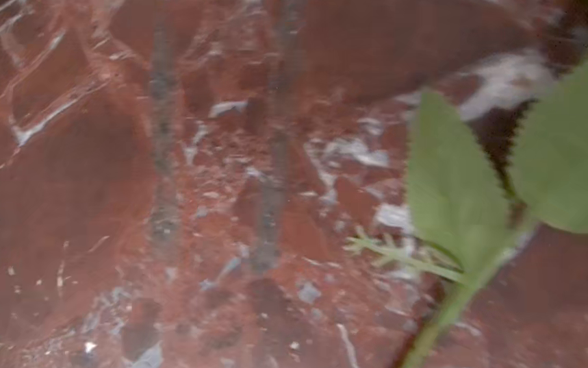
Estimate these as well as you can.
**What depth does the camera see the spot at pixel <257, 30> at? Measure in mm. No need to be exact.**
188

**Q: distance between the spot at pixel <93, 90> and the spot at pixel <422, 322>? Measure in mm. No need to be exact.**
154

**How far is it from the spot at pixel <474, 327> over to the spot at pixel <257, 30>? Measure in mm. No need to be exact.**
129

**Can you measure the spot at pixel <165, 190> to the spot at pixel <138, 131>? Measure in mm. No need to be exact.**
26

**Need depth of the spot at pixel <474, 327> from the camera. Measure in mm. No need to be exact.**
197

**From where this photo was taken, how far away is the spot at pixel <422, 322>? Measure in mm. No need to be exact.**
196

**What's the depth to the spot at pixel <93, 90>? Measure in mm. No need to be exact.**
184

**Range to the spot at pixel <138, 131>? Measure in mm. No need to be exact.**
186

